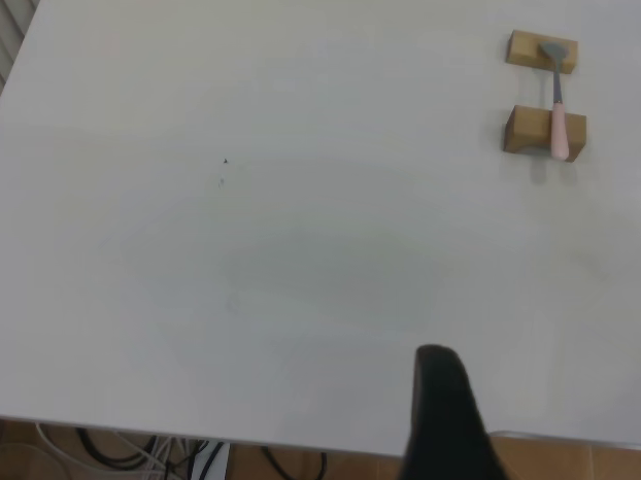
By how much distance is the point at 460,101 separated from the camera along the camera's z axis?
582 mm

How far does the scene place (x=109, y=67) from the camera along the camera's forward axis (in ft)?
1.950

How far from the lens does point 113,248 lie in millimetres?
515

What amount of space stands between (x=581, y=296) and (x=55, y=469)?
1.123m

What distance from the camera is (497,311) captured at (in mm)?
496

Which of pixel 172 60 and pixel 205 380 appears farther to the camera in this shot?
pixel 172 60

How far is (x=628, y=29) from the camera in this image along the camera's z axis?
622 mm

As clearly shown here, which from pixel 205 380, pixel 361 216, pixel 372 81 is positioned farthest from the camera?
pixel 372 81

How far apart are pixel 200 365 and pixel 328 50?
32.0cm

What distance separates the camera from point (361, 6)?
63.1 cm

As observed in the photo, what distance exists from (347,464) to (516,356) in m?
0.895

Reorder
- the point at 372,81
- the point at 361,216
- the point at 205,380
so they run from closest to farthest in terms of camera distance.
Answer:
1. the point at 205,380
2. the point at 361,216
3. the point at 372,81

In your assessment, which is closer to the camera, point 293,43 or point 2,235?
point 2,235

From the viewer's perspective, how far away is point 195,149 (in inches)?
21.93

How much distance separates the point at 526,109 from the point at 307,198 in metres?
0.199

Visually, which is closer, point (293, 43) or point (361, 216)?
point (361, 216)

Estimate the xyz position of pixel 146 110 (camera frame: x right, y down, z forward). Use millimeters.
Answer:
(-156, -117, 574)

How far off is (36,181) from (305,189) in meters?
0.227

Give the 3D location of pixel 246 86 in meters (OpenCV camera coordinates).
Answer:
(-0.068, -0.143, 0.588)

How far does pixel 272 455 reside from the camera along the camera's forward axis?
1.295 metres

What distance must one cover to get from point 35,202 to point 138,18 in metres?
0.213

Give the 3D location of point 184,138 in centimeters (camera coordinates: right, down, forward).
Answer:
(-12.0, -9.0, 56.2)

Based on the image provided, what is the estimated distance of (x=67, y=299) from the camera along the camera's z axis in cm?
49.6
